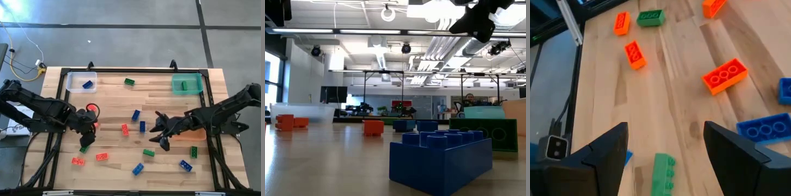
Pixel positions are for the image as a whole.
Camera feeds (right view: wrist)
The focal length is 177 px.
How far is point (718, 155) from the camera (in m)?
0.086
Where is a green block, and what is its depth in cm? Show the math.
Position in the image: (662, 173)
Endpoints: (652, 174), (673, 176)
Size in pixels = √((673 - 652)² + (176 - 174)²) = 21 px
Actual size ≈ 3.1 cm
Distance = focal length · actual size / size in pixels = 177 · 3.1 / 21 = 26.1 cm
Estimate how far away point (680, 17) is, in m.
0.422
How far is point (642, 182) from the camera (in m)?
0.274
